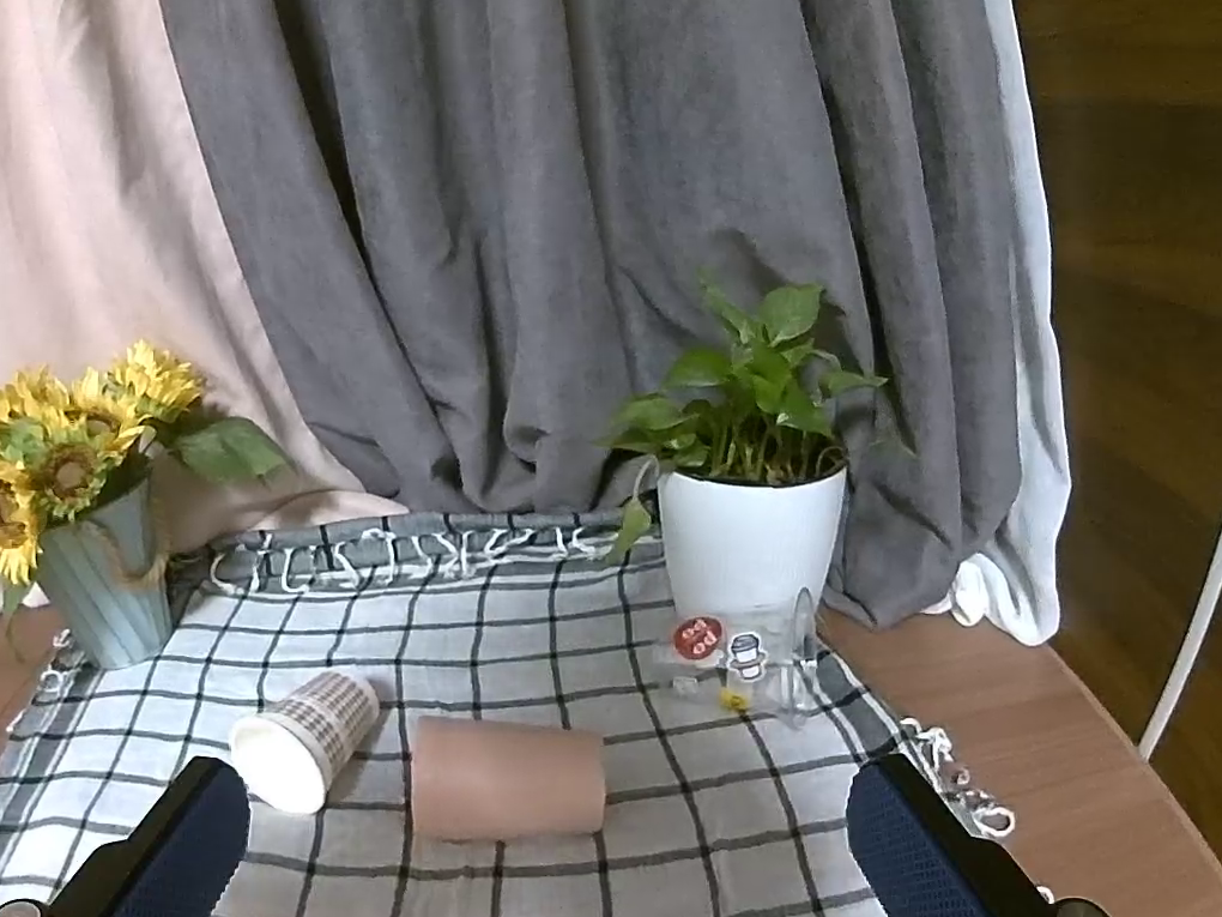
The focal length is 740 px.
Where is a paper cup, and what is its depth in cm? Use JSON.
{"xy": [286, 748], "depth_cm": 41.6}
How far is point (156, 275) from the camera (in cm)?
55.3
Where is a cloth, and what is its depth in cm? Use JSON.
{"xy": [539, 29], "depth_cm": 43.3}
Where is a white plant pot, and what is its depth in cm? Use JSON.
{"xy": [739, 548], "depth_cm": 48.3}
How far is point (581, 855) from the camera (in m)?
0.398
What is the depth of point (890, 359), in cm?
49.9
